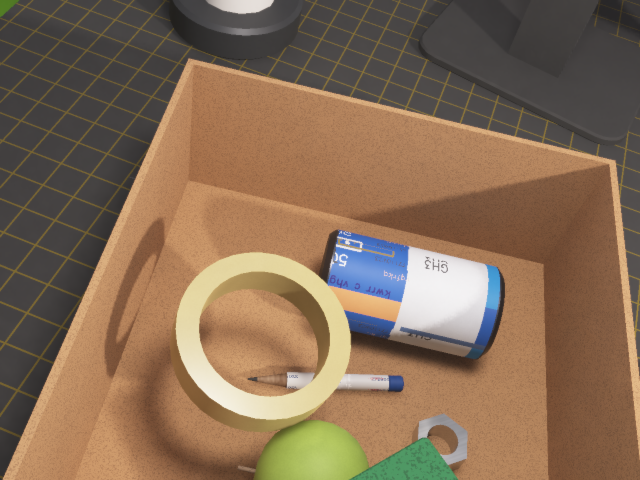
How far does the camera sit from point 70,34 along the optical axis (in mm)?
701

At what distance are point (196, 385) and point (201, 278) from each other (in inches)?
2.48

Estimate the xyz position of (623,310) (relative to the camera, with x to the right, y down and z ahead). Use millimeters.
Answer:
(178, 41, 454)

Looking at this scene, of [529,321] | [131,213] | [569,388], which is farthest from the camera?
[529,321]

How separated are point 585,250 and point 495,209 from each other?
7.5 cm

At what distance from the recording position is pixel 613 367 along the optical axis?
449 mm

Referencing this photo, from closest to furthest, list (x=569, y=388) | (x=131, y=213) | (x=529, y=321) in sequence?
(x=131, y=213) → (x=569, y=388) → (x=529, y=321)

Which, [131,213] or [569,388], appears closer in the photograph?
[131,213]

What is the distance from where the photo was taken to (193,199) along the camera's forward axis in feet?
1.977

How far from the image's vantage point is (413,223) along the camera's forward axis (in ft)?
1.998

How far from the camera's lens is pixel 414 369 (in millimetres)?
541

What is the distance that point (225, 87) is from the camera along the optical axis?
534 mm

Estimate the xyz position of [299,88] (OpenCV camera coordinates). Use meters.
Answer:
(-0.014, -0.103, 0.525)

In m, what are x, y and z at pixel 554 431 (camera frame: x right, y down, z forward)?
(0.156, 0.127, 0.515)

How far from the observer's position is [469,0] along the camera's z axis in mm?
822

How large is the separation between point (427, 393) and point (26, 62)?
17.30 inches

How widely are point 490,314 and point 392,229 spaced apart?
0.135 m

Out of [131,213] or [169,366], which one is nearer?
[131,213]

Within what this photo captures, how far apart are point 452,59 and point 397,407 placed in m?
0.378

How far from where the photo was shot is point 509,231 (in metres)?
0.598

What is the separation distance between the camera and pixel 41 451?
371 millimetres

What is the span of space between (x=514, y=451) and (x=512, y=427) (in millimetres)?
17

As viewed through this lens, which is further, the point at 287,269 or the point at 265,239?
the point at 265,239
